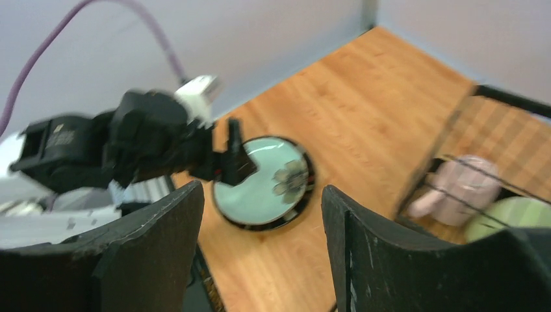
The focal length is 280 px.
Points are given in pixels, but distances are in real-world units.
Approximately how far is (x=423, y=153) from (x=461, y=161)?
0.173m

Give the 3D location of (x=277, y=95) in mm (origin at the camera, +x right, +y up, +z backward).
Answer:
(14, 157, -742)

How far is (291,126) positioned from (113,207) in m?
0.408

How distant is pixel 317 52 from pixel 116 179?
0.686 metres

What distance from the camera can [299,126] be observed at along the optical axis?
0.670 metres

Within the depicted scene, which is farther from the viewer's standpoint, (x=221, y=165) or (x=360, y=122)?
(x=360, y=122)

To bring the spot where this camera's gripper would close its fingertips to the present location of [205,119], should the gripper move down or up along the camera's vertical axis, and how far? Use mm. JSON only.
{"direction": "up", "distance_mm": 66}

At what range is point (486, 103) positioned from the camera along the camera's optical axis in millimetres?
593

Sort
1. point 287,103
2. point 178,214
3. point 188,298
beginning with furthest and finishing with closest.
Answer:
point 287,103, point 188,298, point 178,214

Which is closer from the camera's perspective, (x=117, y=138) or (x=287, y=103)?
(x=117, y=138)

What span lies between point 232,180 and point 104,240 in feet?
1.134

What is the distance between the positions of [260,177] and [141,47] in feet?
1.223

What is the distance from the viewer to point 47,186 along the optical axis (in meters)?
0.293

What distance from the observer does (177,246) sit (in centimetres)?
10.9

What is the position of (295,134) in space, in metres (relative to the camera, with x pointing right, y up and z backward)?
(0.054, 0.046, -0.661)

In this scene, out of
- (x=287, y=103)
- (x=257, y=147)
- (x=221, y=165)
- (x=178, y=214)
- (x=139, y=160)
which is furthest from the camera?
(x=287, y=103)

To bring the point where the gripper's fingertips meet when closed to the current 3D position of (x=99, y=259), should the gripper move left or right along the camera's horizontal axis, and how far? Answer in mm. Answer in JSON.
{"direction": "left", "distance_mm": 33}

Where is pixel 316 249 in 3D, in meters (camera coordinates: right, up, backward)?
(0.081, -0.175, -0.510)

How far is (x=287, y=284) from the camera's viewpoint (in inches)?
19.27

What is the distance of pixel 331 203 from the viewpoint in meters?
0.123

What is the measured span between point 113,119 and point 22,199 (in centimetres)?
14.1

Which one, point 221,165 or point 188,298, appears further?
point 188,298

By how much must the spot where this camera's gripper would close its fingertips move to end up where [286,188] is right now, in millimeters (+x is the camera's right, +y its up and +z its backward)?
(35, -51, -419)

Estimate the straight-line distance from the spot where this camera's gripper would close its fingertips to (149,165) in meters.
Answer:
0.232

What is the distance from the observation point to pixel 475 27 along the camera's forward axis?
572 millimetres

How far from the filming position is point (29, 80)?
0.528 meters

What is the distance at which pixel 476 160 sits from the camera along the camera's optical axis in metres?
0.391
